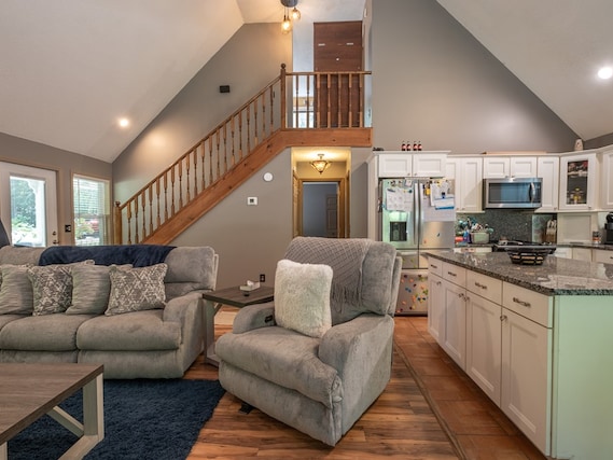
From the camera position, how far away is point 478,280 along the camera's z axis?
206cm

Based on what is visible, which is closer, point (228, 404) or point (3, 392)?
point (3, 392)

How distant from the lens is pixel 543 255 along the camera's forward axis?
2140mm

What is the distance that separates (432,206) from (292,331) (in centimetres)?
271

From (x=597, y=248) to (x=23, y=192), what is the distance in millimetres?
7177

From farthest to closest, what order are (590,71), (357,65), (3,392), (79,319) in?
(357,65)
(590,71)
(79,319)
(3,392)

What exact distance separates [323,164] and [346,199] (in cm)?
79

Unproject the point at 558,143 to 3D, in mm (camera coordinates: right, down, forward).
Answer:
(3758, -1283, 4517)

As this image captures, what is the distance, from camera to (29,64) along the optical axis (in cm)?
338

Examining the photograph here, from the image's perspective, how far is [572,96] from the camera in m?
4.02

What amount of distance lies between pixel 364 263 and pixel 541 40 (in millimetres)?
3871

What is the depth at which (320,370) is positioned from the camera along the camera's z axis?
1.57 m

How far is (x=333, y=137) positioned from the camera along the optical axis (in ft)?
15.0

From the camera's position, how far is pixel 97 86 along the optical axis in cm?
421

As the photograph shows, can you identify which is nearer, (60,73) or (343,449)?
(343,449)

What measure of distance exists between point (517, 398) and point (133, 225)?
5832 millimetres

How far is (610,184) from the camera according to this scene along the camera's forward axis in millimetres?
3734

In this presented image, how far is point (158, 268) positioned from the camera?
2.63 m

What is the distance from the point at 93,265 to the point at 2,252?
1.02m

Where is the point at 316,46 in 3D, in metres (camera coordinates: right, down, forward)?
(0.18, -3.25, 5.44)

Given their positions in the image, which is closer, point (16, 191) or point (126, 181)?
point (16, 191)

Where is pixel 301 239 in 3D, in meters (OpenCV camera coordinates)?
(-0.04, 0.08, 2.54)

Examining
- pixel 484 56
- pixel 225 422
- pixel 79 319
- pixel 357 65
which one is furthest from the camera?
pixel 357 65
